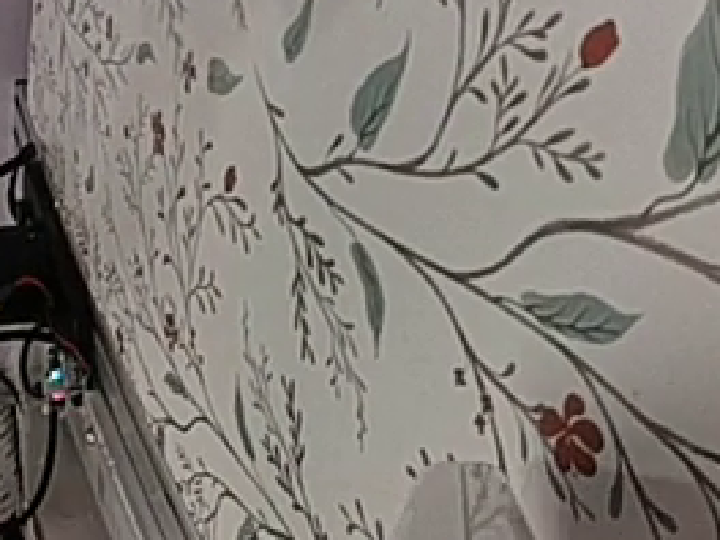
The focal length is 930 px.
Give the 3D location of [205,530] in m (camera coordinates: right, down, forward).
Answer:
(-0.061, 0.103, 0.355)

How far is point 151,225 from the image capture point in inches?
14.83

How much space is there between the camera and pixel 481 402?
0.593 feet

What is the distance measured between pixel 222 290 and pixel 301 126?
0.084 meters

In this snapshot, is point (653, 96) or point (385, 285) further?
point (385, 285)

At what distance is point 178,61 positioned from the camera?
0.332 m

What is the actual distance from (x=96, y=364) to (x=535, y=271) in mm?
387

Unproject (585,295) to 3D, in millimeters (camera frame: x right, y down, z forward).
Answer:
(37, 5, 151)

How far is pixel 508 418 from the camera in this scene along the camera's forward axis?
17.3 centimetres

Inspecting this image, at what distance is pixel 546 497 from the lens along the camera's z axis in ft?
0.540

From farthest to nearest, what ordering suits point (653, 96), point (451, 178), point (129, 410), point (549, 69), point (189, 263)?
point (129, 410) → point (189, 263) → point (451, 178) → point (549, 69) → point (653, 96)

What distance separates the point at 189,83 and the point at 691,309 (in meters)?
0.229

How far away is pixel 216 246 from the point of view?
12.07 inches

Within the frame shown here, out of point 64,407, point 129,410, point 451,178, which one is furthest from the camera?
point 64,407

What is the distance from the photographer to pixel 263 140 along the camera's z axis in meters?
0.265

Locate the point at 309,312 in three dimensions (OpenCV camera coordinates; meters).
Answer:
(-0.013, 0.011, 0.247)

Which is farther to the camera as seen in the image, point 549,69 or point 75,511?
point 75,511

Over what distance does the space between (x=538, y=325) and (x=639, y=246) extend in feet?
0.097

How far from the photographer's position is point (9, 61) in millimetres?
710

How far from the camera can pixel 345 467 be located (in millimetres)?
239

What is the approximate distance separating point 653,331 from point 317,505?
0.466ft

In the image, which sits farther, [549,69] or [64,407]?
[64,407]

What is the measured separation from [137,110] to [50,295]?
0.642ft
